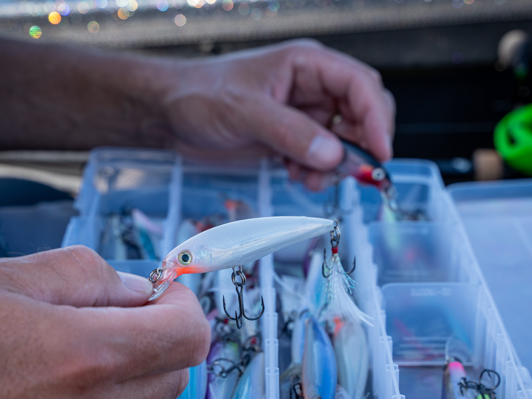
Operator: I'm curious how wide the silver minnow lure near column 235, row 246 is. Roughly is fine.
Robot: Around 2 cm.
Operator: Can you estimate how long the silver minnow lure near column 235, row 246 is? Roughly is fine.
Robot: Around 8 cm.
